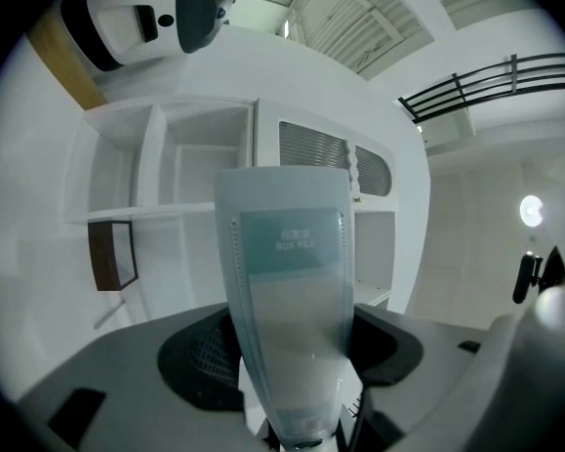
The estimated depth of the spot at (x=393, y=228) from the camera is 589 millimeters.
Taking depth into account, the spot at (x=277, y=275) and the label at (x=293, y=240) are 21 millimeters apart.
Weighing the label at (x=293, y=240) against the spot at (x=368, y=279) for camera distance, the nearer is the label at (x=293, y=240).
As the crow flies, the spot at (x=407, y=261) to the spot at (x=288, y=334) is 1657 millimeters.
